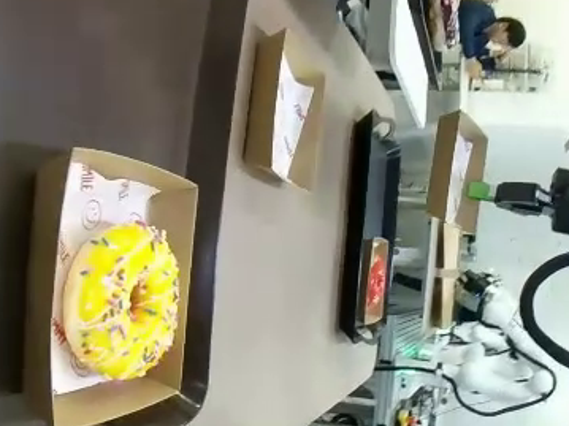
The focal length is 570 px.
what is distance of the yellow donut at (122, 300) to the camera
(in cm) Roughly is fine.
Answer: 31
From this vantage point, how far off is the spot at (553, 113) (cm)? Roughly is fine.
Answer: 398
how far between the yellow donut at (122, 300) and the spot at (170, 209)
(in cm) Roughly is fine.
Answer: 9
